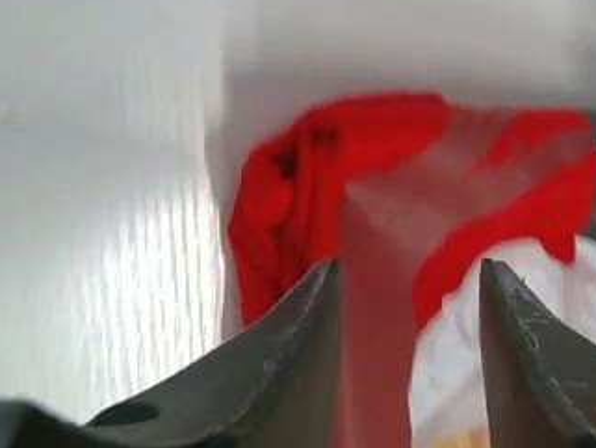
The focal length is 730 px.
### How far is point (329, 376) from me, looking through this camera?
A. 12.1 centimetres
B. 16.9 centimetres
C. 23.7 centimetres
A.

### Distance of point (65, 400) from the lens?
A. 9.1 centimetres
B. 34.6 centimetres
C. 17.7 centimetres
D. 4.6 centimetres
C.

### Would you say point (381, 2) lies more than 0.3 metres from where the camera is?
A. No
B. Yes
A.

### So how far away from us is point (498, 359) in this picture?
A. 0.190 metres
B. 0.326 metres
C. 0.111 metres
C.

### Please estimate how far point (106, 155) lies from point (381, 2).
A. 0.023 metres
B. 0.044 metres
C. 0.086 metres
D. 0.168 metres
C.

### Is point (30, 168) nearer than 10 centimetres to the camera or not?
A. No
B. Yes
A.

